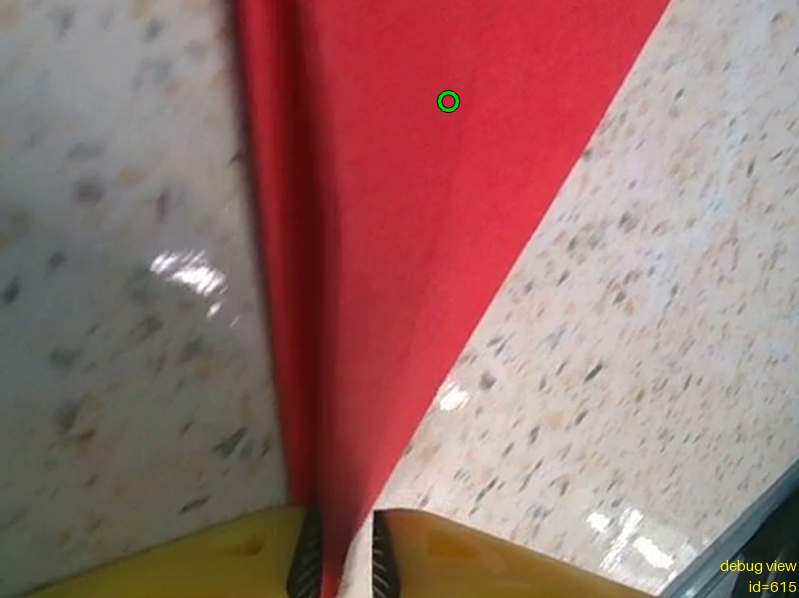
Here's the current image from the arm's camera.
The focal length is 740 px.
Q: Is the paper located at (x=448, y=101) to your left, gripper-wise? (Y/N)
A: N
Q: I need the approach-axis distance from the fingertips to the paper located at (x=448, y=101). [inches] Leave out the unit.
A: 0.6
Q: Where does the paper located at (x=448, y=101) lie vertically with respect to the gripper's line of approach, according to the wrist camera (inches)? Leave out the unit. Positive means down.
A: -2.0
